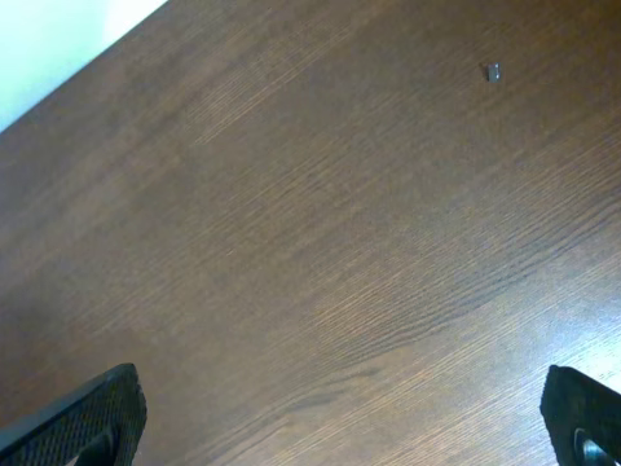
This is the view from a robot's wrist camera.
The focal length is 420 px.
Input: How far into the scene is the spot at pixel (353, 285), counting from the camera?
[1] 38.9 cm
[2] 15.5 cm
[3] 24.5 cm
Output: 1
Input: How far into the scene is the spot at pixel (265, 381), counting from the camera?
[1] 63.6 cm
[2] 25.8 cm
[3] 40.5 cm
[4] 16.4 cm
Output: 3
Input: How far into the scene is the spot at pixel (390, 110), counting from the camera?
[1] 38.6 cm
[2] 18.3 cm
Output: 1
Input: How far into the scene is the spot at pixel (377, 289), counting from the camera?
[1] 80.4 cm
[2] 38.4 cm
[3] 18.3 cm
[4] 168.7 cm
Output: 2
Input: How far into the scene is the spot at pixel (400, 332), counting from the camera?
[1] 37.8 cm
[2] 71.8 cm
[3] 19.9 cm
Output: 1
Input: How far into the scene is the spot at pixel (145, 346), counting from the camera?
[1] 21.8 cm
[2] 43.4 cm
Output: 2
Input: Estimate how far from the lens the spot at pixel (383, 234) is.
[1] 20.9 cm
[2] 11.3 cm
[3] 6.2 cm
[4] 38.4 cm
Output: 4
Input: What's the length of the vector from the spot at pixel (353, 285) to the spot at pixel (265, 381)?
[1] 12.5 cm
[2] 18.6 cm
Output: 1
